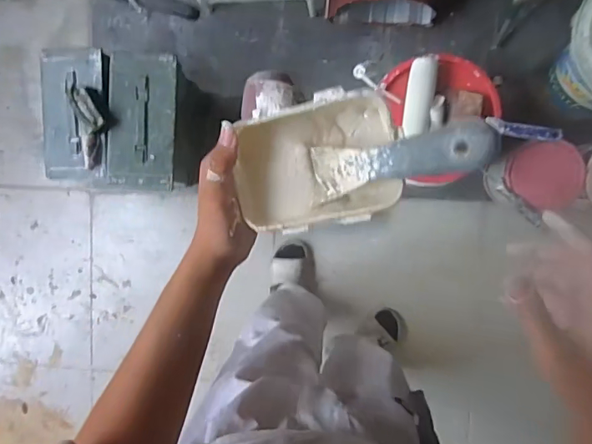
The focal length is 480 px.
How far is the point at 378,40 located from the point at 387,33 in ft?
0.099

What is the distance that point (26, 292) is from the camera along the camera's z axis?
152.2cm

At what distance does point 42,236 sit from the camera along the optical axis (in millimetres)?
1516

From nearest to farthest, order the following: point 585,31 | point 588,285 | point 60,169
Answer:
1. point 588,285
2. point 585,31
3. point 60,169

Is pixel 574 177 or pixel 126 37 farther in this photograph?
pixel 126 37

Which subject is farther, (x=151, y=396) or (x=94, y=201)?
(x=94, y=201)

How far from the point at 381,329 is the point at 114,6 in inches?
48.90

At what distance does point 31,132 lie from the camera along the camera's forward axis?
5.206 ft

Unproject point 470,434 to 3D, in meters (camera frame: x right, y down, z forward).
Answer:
(0.486, 0.594, 1.375)

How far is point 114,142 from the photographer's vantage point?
3.563 ft

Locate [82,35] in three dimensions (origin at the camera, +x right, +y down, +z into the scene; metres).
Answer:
(-0.665, -0.580, 1.465)

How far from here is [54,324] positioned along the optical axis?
1.535 meters

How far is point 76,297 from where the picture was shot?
1.519m

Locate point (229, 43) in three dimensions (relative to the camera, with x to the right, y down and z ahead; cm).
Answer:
(-20.2, -53.6, 144.0)

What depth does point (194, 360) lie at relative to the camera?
43.9 centimetres

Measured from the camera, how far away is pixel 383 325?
141.3cm

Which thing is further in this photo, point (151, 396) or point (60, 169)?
point (60, 169)

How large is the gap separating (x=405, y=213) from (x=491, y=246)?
26.3 centimetres

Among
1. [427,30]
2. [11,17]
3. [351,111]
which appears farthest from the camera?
[11,17]

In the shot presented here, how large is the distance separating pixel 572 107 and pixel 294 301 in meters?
0.817

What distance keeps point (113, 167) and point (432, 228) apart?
85.7 cm

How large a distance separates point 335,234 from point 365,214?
1.025 meters

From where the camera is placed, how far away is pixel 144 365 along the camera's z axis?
41.0 cm
